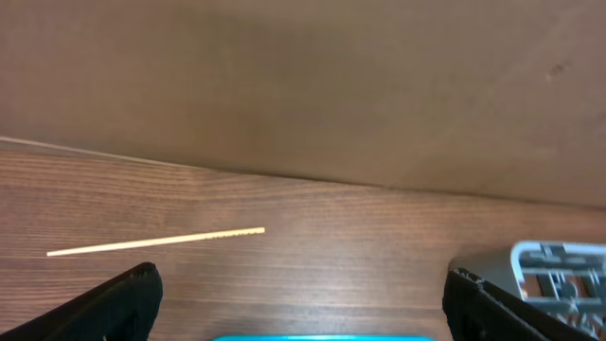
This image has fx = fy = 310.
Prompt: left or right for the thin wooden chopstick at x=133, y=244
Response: The thin wooden chopstick at x=133, y=244 is positioned to the gripper's left.

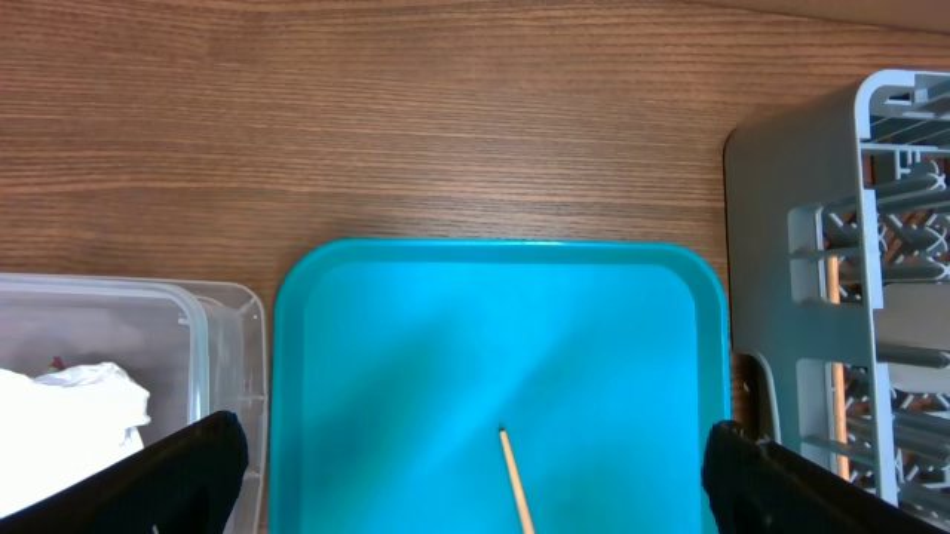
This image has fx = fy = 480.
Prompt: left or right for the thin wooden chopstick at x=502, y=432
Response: The thin wooden chopstick at x=502, y=432 is positioned to the gripper's right.

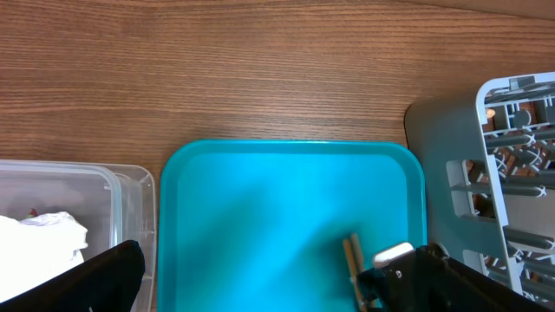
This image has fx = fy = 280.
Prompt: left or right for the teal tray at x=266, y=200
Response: The teal tray at x=266, y=200 is positioned to the gripper's left.

